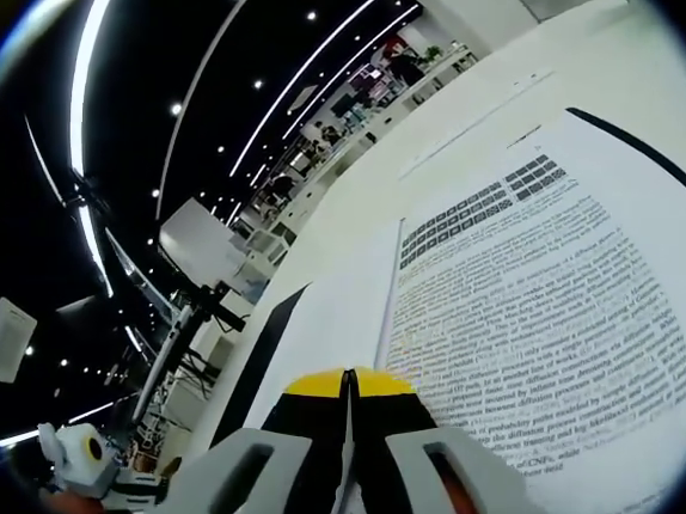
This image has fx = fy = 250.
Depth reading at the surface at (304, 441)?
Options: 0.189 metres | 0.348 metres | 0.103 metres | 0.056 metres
0.056 metres
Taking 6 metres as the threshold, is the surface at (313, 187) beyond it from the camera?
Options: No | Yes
No
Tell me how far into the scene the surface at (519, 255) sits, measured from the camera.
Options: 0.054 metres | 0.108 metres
0.108 metres
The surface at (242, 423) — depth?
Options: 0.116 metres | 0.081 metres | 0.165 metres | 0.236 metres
0.236 metres
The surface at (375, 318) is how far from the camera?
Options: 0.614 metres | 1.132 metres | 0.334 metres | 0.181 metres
0.181 metres
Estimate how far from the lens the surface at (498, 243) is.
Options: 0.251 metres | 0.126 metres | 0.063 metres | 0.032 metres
0.126 metres
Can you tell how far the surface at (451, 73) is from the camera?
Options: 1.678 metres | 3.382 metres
3.382 metres
